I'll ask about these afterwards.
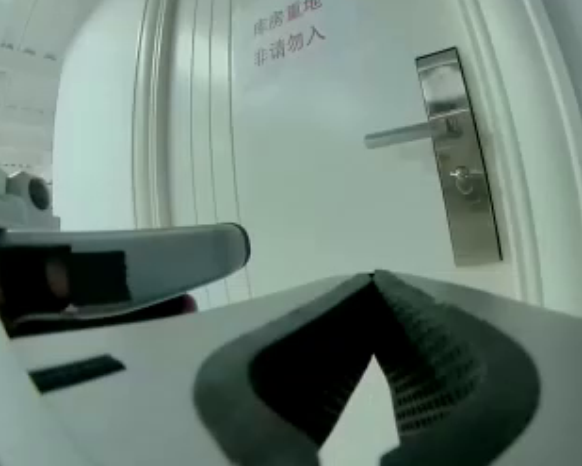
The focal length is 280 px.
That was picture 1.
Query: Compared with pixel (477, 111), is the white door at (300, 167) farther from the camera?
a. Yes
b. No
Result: a
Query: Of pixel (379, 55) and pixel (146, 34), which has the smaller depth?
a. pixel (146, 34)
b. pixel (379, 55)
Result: b
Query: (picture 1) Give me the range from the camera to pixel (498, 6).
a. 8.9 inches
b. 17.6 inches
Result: a
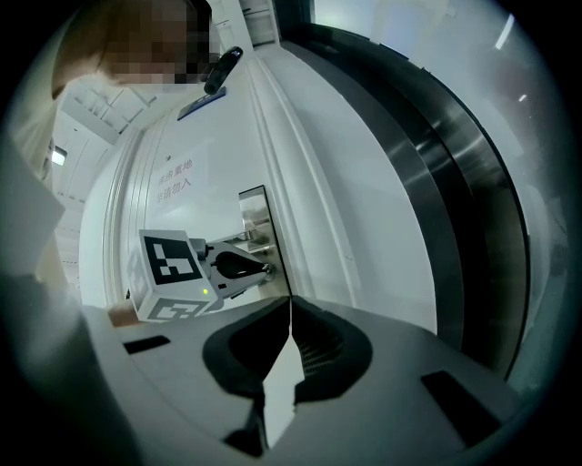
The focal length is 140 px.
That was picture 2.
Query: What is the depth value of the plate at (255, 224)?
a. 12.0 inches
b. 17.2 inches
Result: a
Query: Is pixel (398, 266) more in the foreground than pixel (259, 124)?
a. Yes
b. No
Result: a
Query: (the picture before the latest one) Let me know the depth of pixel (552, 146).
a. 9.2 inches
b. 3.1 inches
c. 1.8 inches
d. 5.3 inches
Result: a
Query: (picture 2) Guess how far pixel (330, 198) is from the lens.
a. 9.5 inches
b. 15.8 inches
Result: a
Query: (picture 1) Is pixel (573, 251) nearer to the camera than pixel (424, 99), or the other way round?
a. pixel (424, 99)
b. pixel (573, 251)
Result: b
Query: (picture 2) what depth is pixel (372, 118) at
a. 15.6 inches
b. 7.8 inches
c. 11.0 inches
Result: c
